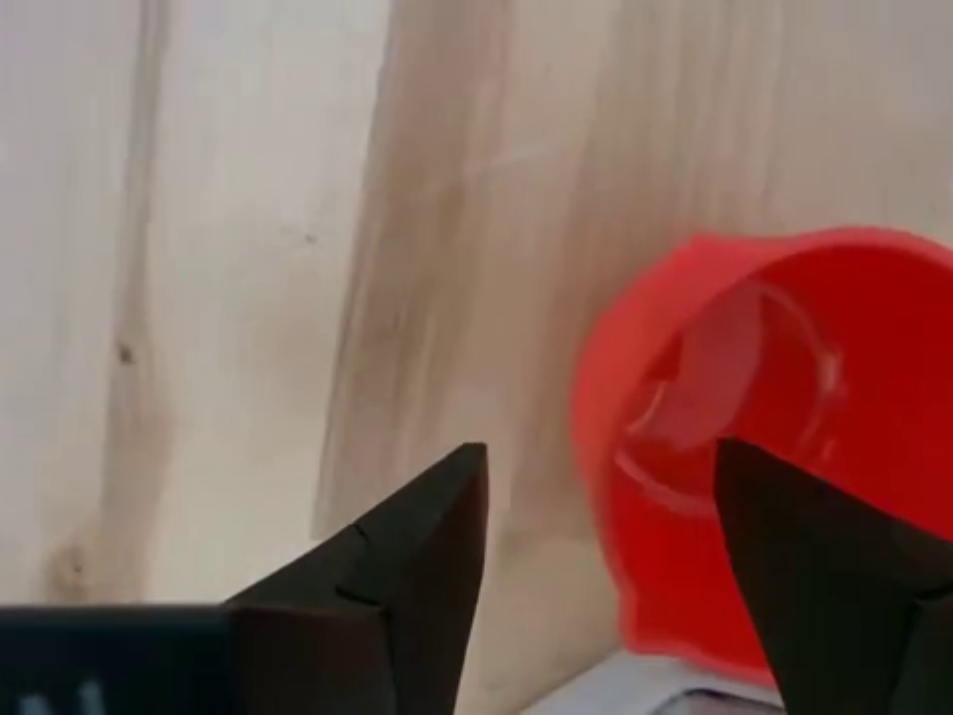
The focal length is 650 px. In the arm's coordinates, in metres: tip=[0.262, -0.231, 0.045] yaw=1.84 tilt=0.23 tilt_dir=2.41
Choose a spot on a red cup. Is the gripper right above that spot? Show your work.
Red cup: at (830, 346)
Going straight down, the gripper lands at: (551, 396)
Gap right in the picture ≈ 0.064 m
Gap up in the picture ≈ 0.013 m
Picture right, in the arm's axes = (cos(yaw), sin(yaw)) = (cos(1.84), sin(1.84)) = (-0.266, 0.964)
Picture up, in the arm's axes = (-sin(yaw), cos(yaw)) = (-0.964, -0.266)
Move = gap right × picture right + gap up × picture up = 0.064 × (-0.266, 0.964) + 0.013 × (-0.964, -0.266) = (-0.030, 0.058) m
Goal = tip + move = (0.262, -0.231) + (-0.030, 0.058) = (0.232, -0.173) m
Length of the move = √((-0.030)² + 0.058²) = 0.065 m
Lined up (within 0.02 m)? 0.065 ≥ 0.02, so no
